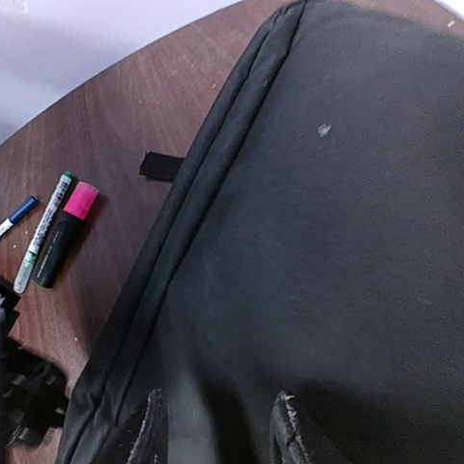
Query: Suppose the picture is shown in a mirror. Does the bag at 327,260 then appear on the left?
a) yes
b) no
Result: a
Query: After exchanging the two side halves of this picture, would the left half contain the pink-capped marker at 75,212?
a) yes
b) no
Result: b
